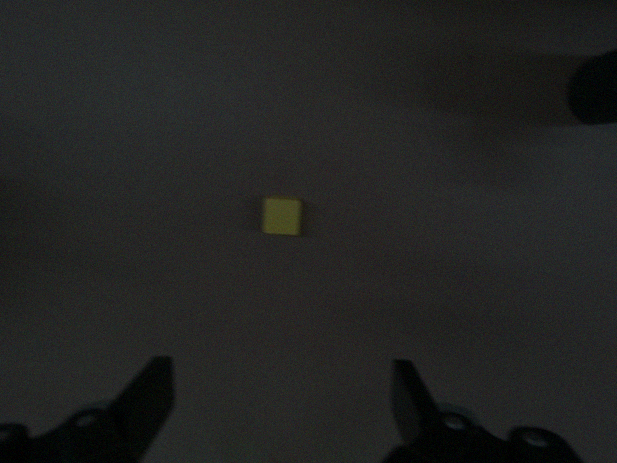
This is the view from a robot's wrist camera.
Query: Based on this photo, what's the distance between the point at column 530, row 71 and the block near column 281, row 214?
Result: 41.4 cm
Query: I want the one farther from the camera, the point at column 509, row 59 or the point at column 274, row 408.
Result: the point at column 274, row 408
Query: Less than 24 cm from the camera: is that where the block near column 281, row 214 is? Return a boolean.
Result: false
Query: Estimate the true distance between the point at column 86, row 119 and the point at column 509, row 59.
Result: 62.2 cm
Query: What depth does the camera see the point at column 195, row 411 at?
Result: 64.3 cm
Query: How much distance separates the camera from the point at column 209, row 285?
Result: 59.7 cm
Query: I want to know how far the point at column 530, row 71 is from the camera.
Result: 53.4 cm
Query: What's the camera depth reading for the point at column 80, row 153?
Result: 55.5 cm
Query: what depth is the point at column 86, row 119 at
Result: 54.5 cm
